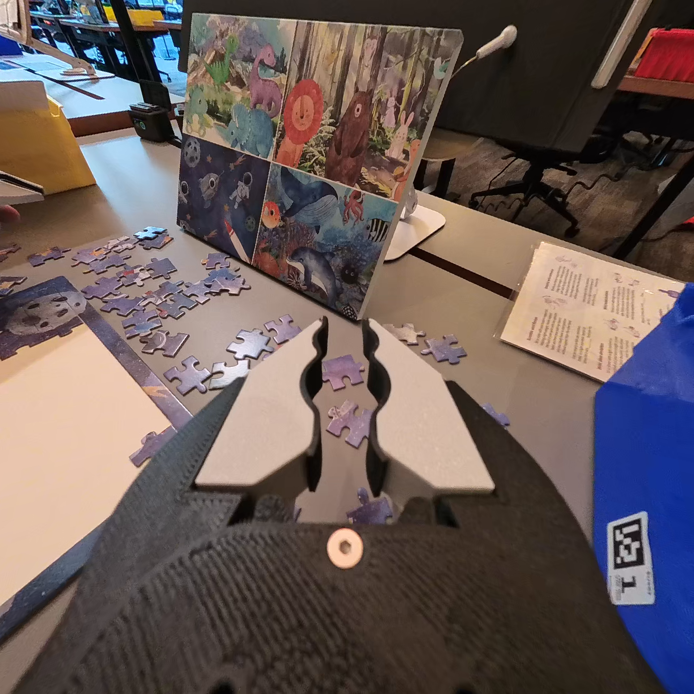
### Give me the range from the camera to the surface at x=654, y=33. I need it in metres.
About 0.907 metres.

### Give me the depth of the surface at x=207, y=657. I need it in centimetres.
Roughly 3.9 centimetres from the viewpoint.

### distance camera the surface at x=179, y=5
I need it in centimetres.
Roughly 414.2 centimetres.

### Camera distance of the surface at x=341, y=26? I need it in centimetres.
Close to 23.6 centimetres.

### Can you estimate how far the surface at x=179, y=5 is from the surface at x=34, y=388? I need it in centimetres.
Looks like 661.5 centimetres.

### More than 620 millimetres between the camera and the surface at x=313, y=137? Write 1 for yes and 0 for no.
0

